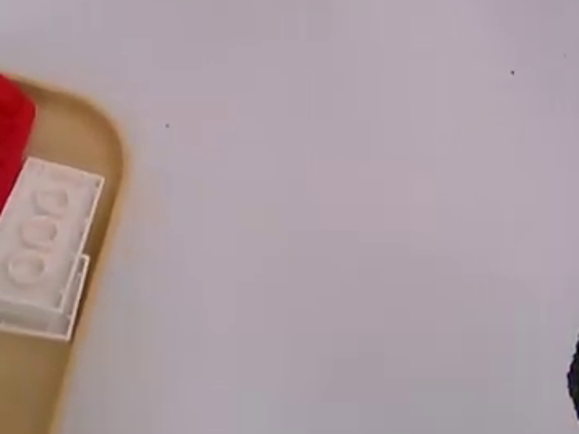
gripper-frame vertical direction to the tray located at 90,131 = down
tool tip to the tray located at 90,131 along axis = 6.9 inches
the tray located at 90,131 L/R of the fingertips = left
